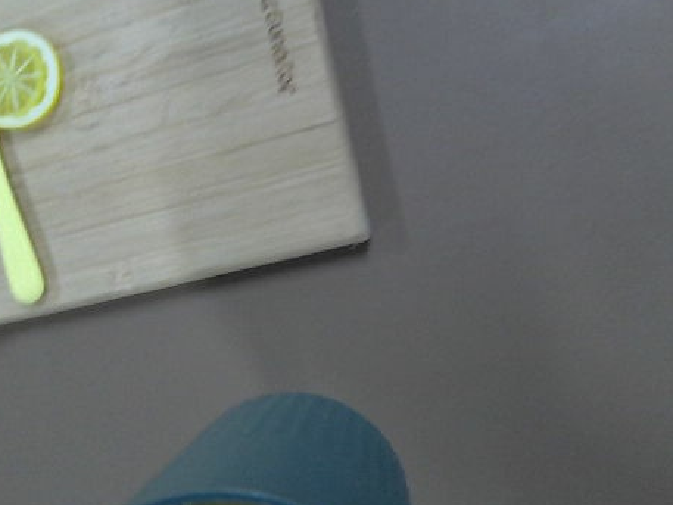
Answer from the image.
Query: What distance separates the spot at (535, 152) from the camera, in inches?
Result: Somewhere near 14.1 in.
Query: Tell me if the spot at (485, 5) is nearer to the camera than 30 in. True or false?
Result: true
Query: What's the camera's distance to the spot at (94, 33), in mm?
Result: Roughly 422 mm.
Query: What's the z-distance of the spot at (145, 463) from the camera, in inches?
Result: Estimated at 16.3 in.
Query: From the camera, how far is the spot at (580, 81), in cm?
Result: Roughly 35.2 cm.
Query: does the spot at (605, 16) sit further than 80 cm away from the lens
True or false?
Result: false
